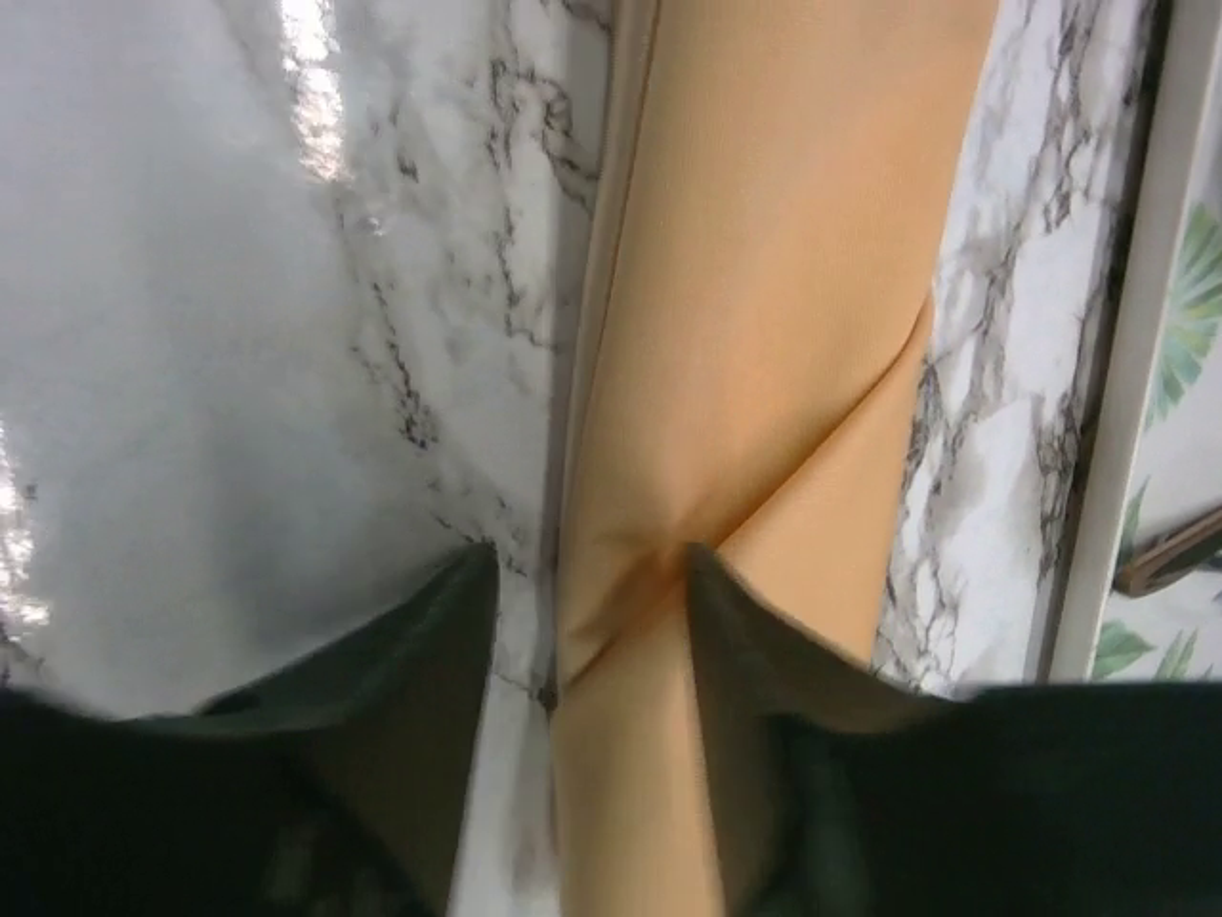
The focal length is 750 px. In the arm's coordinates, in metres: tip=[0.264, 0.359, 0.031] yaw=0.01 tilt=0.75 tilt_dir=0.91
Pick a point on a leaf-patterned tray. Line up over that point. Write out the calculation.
Leaf-patterned tray: pixel (1156, 463)
Going straight down, the gripper lands at: (585, 561)
Error right in the image ~ 0.223 m
Error up in the image ~ -0.017 m, after correcting for the viewing angle (in raw pixels, the point is above the landing spot)
Image right, in the arm's axes = (cos(yaw), sin(yaw)) = (cos(0.01), sin(0.01)) = (1.000, 0.010)
Image up, in the arm's axes = (-sin(yaw), cos(yaw)) = (-0.010, 1.000)
Move = error right * image right + error up * image up = 0.223 * (1.000, 0.010) + (-0.017) * (-0.010, 1.000) = (0.223, -0.015) m
Target = tip + move = (0.264, 0.359) + (0.223, -0.015) = (0.487, 0.344) m
Distance to move = sqrt(0.223**2 + (-0.015)**2) = 0.224 m
Already lined up (within 0.02 m)? 0.224 >= 0.02, so no
